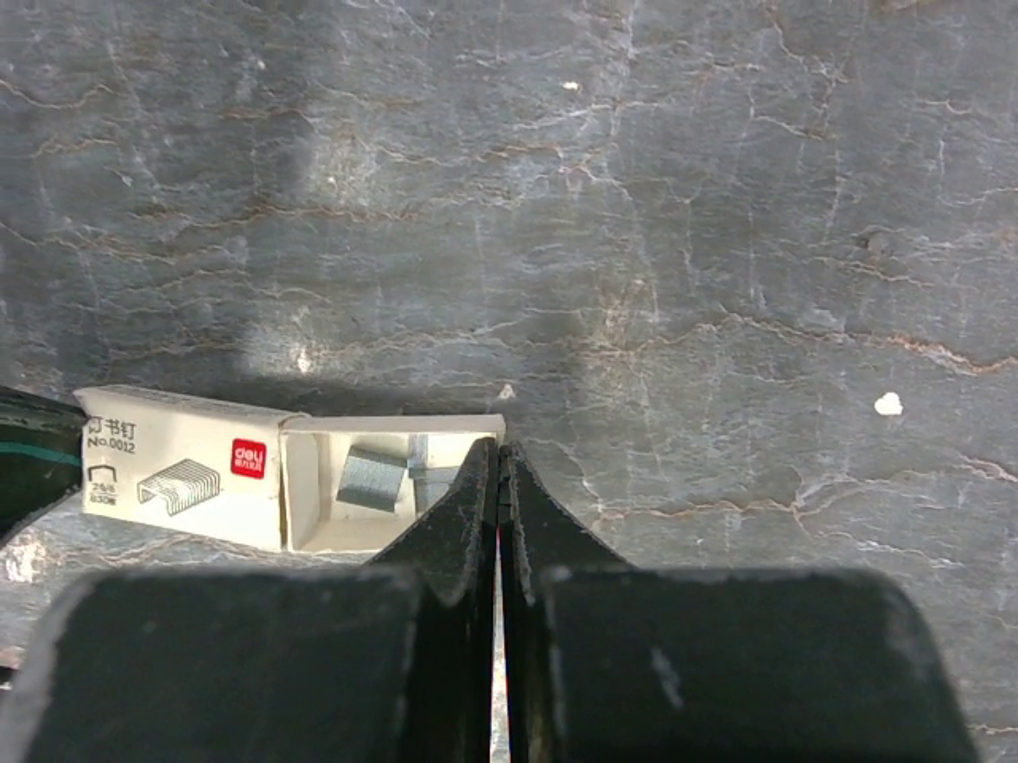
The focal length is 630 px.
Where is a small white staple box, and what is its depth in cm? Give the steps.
Location: (248, 476)
Edge pixels: (279, 548), (290, 412)
Span in the image = √((290 − 279)² + (548 − 412)²) = 136 px
Physical span ≈ 3.2 cm
Depth = focal length × physical span / span in the image = 630 × 3.2 / 136 = 14.8 cm
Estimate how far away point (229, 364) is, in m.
0.158
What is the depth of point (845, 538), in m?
0.169
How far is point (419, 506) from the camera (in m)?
0.160
